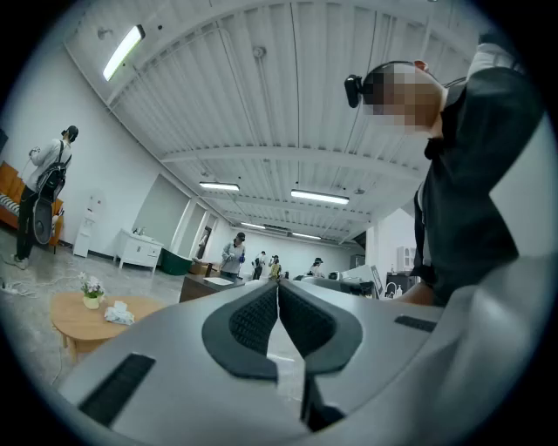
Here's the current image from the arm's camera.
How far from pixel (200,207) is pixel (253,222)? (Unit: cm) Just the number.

219.8

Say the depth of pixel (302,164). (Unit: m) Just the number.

2.287

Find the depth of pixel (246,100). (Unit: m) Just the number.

1.343

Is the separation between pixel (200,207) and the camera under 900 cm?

Yes.

